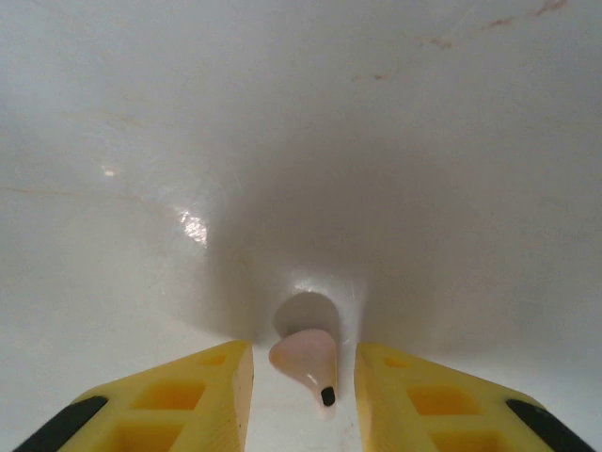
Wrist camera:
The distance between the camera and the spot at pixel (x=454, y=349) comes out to 93 mm.
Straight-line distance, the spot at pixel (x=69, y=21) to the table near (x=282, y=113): 44 mm.
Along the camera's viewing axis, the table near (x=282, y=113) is 73 mm out.
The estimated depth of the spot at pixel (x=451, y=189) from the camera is 76 mm.
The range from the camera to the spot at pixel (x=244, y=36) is 67 mm.
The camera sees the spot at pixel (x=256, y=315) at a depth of 94 mm.
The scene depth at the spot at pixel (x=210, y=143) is 76 mm.
